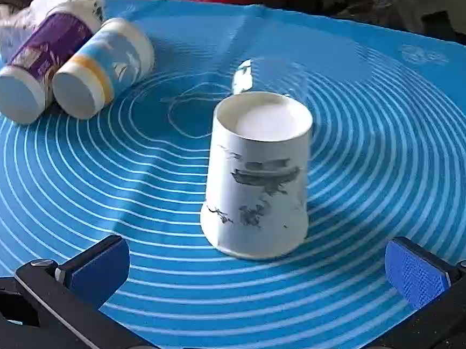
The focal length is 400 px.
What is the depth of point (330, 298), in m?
0.206
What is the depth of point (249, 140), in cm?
19.2
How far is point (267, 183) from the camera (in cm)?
20.2
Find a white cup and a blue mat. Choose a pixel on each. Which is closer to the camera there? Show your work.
White cup: pixel (256, 173), depth ≈ 20.0 cm
Blue mat: pixel (399, 147), depth ≈ 33.0 cm
Comparison: 20.0 < 33.0
Answer: white cup
